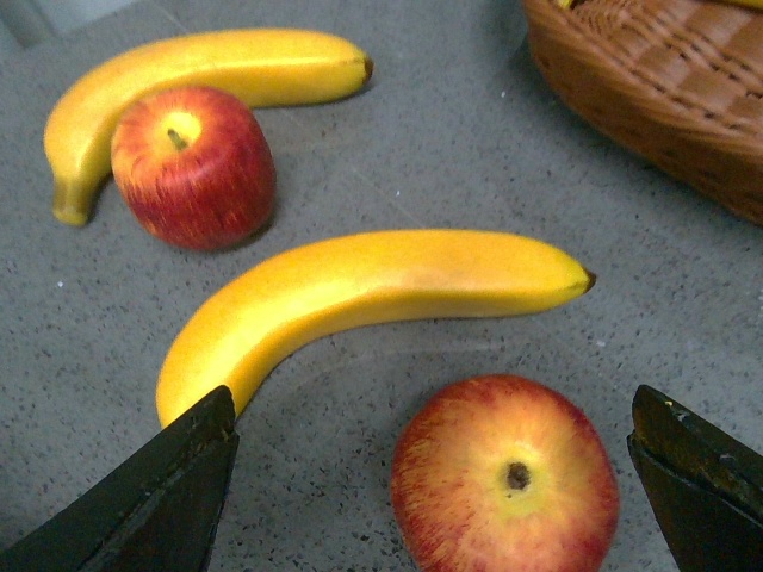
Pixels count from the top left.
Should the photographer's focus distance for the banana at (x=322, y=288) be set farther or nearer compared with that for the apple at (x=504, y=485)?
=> farther
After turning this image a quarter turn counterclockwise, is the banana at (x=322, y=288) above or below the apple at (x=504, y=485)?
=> below
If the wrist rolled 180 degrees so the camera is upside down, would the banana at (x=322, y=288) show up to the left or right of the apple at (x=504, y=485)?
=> right
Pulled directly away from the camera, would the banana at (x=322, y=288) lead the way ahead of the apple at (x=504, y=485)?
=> yes
